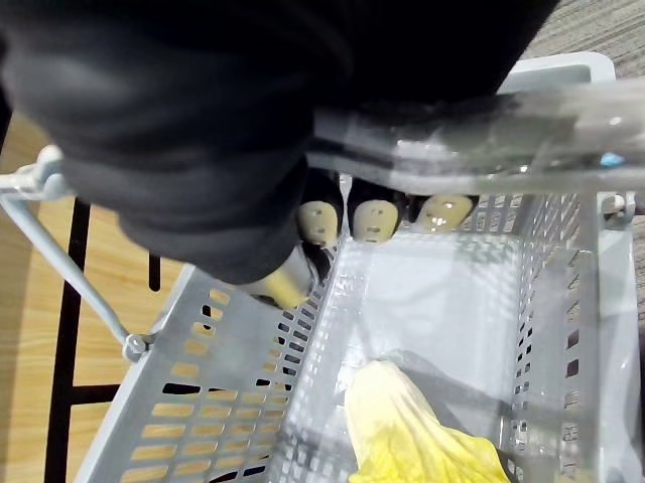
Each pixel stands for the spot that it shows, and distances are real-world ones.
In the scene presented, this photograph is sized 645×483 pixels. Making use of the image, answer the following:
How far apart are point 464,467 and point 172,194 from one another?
26.9 cm

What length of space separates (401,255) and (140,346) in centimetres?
27.8

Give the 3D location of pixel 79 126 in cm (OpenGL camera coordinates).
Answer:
(-3.5, 1.9, -4.5)

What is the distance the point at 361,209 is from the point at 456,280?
279mm

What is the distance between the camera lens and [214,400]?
247 mm

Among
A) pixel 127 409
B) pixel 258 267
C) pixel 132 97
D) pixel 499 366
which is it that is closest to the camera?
pixel 132 97

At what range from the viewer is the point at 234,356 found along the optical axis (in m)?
0.262

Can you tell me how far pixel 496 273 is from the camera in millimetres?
313

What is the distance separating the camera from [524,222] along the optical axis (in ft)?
0.984

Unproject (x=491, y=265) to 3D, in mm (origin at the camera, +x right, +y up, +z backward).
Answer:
(185, -12, -318)

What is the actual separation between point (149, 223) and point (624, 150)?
8.5cm

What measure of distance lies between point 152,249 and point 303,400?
0.316 m

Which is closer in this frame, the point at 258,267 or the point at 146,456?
the point at 258,267

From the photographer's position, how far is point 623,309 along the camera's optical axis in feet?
0.399

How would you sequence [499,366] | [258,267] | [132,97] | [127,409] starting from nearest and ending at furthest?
[132,97], [258,267], [127,409], [499,366]

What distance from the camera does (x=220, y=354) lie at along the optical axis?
9.75 inches

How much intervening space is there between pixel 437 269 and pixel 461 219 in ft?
0.877

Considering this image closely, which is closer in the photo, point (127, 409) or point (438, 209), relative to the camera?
point (438, 209)

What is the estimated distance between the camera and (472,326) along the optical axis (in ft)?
1.000

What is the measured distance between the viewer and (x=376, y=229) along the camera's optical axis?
97 millimetres

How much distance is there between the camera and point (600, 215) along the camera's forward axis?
0.139m

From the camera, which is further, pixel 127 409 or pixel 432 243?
pixel 432 243

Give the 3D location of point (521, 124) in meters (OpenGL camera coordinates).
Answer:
(0.036, 0.022, -0.053)
